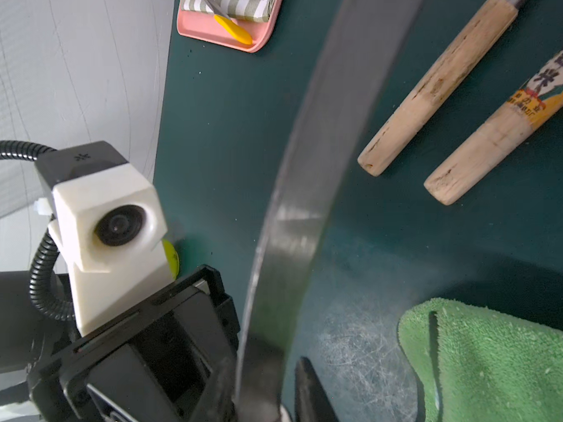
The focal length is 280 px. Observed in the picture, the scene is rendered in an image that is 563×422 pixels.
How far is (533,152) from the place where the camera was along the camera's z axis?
19.3 centimetres

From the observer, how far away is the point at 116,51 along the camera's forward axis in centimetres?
56.4

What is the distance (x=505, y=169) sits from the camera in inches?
7.94

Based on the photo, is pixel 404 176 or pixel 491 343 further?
pixel 404 176

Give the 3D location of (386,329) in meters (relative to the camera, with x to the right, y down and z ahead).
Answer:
(0.089, 0.095, 0.247)

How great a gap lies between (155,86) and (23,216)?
37.9cm

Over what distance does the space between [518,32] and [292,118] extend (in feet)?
0.633

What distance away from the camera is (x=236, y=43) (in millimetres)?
401

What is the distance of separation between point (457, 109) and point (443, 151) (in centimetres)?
2.9

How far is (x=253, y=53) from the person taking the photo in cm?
39.0

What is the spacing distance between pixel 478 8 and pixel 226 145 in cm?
30.9

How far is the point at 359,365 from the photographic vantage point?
0.261 meters

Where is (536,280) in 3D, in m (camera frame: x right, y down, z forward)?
(0.156, 0.041, 0.189)

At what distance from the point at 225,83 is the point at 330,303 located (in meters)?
0.339

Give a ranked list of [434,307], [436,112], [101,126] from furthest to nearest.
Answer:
[101,126] > [436,112] > [434,307]

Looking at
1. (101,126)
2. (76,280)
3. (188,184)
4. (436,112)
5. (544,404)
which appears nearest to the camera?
(76,280)

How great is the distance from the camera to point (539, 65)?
19.4 centimetres

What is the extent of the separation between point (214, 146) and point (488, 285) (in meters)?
0.380

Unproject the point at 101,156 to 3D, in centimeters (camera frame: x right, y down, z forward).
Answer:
(-7.3, -2.1, 10.7)

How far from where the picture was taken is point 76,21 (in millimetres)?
509

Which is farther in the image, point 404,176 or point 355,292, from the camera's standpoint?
point 355,292

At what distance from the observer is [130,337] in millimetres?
113

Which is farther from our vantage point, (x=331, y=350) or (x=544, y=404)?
(x=331, y=350)
